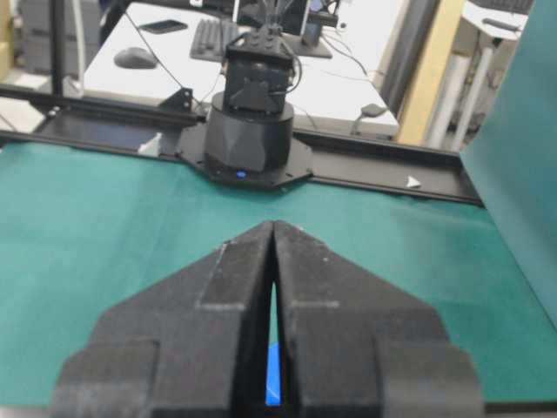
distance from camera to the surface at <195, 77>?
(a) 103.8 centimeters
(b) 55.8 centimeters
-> (a)
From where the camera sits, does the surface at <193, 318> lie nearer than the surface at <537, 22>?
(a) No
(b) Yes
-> (b)
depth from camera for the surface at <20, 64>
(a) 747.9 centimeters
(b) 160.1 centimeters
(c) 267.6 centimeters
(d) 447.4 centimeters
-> (c)
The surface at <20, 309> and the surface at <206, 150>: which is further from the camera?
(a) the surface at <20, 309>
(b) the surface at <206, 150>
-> (b)
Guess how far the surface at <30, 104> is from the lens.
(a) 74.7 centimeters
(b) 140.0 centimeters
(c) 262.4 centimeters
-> (a)
